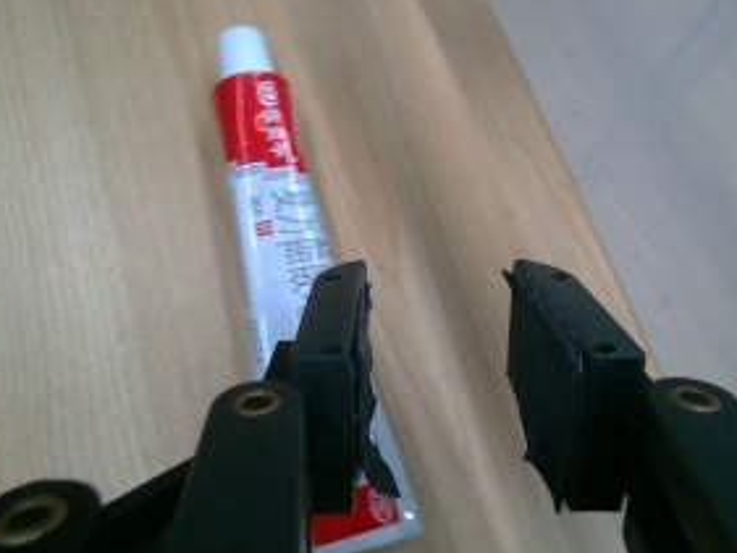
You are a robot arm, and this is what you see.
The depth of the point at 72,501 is 5.8 cm.
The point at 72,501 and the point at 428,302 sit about 10.4 cm from each other.
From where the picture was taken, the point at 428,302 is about 15.0 cm away.
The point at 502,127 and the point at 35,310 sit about 13.6 cm from each other.
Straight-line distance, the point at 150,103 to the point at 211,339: 7.2 cm.
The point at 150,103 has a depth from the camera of 16.3 cm.
